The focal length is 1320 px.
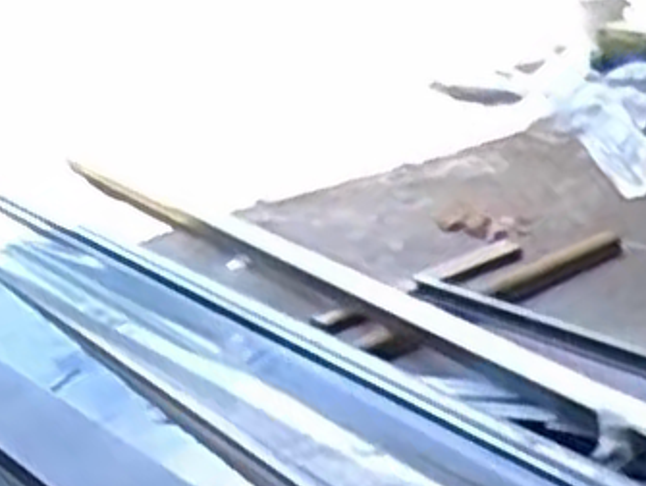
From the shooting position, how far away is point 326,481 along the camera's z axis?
208.8 centimetres

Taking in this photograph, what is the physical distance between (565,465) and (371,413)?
0.388 meters

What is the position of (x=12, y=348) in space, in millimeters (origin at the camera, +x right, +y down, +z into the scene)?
(-238, 81, 1025)

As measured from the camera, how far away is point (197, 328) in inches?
115.32

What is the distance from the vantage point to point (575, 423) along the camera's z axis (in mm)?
2247

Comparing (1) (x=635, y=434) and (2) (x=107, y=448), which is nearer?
(2) (x=107, y=448)

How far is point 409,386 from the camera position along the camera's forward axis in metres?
2.558

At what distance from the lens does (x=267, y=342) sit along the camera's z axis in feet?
9.198

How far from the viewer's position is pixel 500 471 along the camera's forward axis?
6.874 feet

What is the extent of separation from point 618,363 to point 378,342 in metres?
0.589

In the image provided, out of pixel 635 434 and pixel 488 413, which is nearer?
pixel 635 434

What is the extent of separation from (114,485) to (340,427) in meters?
1.739

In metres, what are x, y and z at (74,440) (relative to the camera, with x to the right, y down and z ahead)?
(-0.117, 0.093, 0.623)

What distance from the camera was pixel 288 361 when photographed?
8.881ft

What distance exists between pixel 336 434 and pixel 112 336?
2.573ft

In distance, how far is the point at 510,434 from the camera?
2243 millimetres

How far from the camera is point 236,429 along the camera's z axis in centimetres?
223.7

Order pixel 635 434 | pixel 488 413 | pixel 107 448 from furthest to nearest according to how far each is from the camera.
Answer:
pixel 488 413
pixel 635 434
pixel 107 448

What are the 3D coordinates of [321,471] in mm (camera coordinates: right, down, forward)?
(-3, 369, 2124)

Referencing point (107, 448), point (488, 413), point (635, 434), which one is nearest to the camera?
point (107, 448)

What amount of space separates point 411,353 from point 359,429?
583mm

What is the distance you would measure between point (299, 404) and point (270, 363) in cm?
27.3
